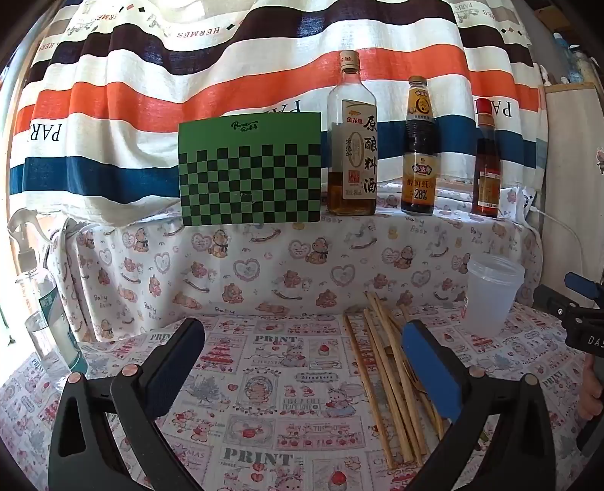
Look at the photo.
Range to the green checkered box at <249, 173>?
1. 12.2 cm
2. 25.6 cm
2
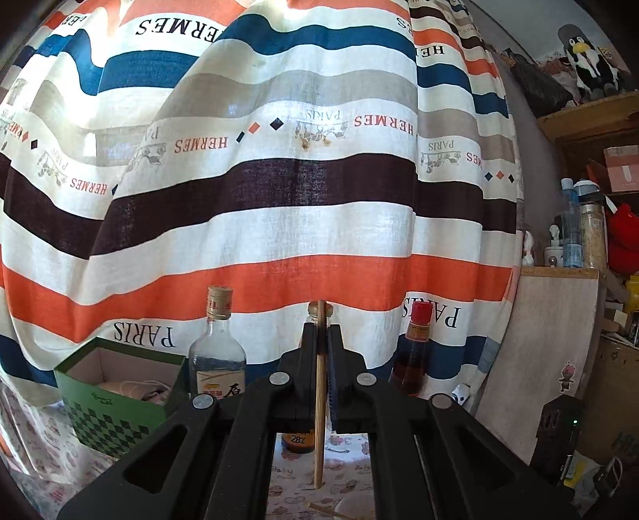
Range to the point at <169, 178>?
1. 24.4 cm
2. 49.4 cm
1
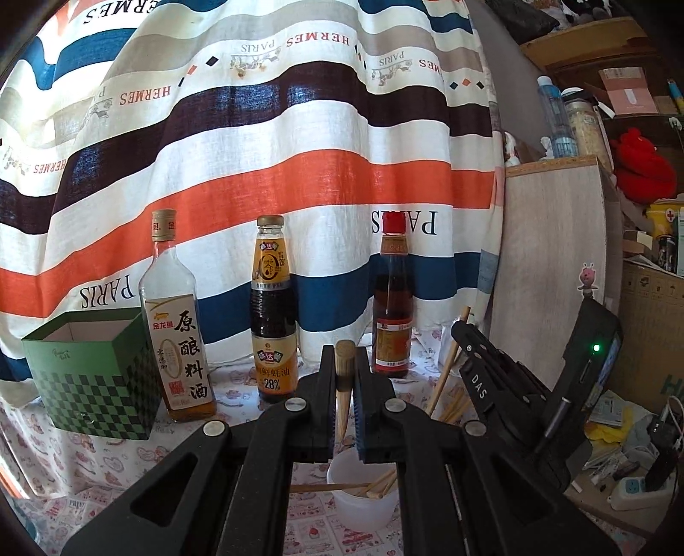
Range to the striped curtain at <256, 149>?
1. 29.0 cm
2. 14.2 cm
1
